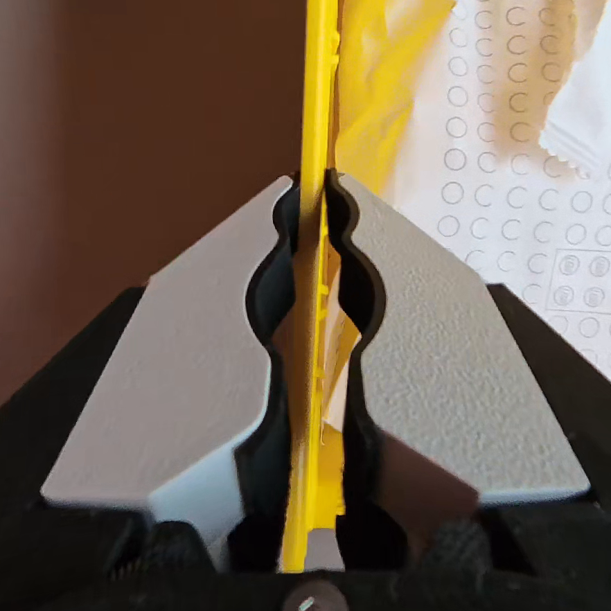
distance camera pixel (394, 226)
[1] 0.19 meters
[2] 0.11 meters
[2] 0.11 meters
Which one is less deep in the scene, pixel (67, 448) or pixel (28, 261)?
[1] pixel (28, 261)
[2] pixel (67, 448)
[2] pixel (67, 448)
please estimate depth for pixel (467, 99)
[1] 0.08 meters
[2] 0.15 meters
[2] 0.15 meters
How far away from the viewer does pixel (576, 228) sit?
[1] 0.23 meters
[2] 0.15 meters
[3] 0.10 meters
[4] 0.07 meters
[2] 0.15 meters
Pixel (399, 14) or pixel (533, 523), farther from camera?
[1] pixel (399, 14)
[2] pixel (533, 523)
[1] pixel (399, 14)
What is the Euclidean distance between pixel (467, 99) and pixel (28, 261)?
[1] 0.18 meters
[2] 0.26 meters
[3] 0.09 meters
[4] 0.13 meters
[1] 0.18 meters
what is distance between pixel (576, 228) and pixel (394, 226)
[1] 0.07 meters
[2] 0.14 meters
[1] 0.07 meters
